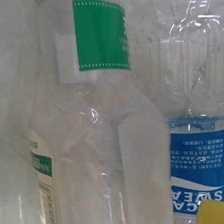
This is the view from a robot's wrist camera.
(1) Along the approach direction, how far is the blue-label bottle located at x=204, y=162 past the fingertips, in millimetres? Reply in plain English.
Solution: Projected onto the approach axis, the distance from the fingertips to the blue-label bottle located at x=204, y=162 comes to 22mm.
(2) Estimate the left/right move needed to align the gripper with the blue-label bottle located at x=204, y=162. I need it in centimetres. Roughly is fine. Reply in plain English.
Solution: The left/right displacement of the blue-label bottle located at x=204, y=162 relative to the tool tip is 6cm right.
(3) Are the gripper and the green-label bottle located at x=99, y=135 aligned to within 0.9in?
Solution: no
